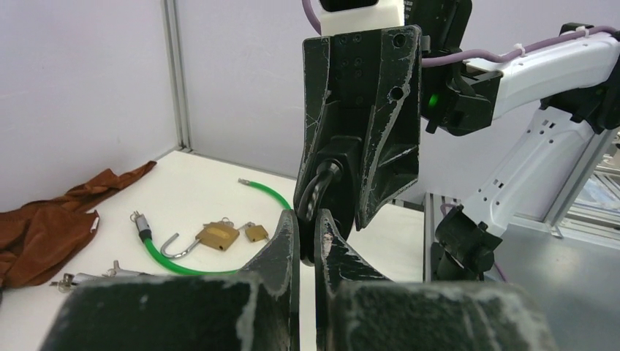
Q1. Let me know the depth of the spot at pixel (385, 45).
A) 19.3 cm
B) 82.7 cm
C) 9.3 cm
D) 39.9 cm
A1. A

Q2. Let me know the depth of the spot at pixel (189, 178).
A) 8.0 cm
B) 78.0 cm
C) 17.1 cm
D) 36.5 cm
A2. B

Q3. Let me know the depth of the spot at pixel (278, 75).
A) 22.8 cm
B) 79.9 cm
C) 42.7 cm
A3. B

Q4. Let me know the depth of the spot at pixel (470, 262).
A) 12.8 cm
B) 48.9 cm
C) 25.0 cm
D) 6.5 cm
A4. B

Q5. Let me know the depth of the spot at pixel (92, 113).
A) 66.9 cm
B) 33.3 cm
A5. A

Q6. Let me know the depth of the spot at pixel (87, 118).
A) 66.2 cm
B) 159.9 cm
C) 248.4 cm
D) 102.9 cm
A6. A

